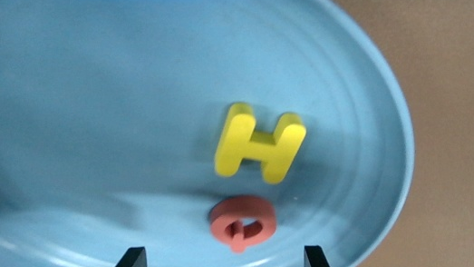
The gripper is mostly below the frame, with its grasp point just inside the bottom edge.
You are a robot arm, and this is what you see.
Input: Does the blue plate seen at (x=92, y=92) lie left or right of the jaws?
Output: Left.
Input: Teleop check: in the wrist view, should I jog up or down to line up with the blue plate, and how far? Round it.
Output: 3 inches up.
